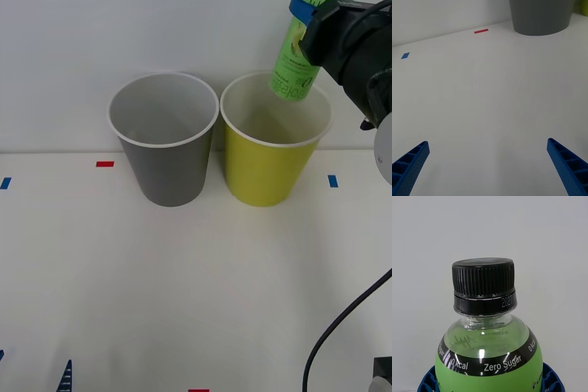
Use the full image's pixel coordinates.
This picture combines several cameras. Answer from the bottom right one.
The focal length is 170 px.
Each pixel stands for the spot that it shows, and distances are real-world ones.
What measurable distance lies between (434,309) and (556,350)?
8.06 inches

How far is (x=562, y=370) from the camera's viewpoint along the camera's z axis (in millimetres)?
262

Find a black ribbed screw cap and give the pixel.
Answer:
(483, 285)

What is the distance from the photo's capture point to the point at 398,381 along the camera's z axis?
0.340m

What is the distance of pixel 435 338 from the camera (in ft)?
0.934

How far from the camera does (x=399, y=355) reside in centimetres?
30.9

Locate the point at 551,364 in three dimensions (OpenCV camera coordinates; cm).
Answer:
(10.1, 11.5, 26.3)

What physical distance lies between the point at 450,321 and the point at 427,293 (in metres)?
0.059

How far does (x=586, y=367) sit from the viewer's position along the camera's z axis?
256mm

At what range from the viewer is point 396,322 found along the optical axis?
283mm

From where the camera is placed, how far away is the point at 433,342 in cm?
28.8

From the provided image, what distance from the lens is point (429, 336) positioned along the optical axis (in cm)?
28.4

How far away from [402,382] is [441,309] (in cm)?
21.1

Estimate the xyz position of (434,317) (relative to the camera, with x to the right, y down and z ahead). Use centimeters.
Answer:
(-9.2, 4.0, 27.4)
